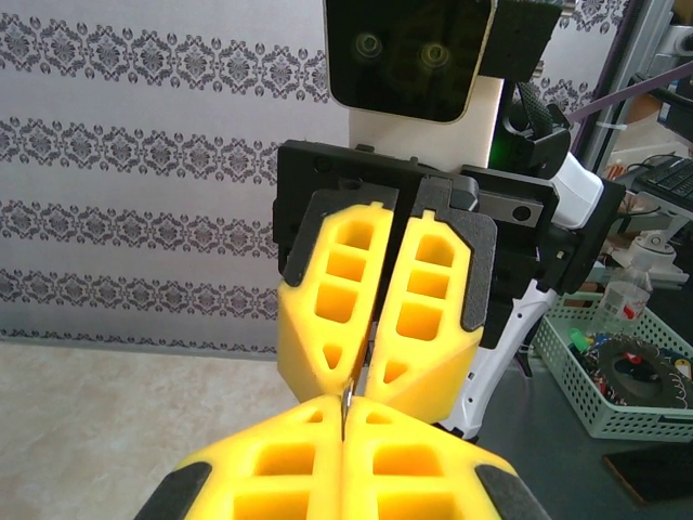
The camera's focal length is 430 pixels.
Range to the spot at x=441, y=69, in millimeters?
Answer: I'd estimate 121 millimeters.
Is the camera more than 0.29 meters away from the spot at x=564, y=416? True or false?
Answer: True.
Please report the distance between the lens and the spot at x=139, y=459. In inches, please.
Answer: 22.5 inches, roughly.
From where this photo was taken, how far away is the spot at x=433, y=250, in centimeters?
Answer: Depth: 12.8 centimeters.
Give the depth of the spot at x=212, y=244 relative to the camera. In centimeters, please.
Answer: That's 73.7 centimeters.
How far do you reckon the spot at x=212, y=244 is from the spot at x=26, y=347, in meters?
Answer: 0.371 meters
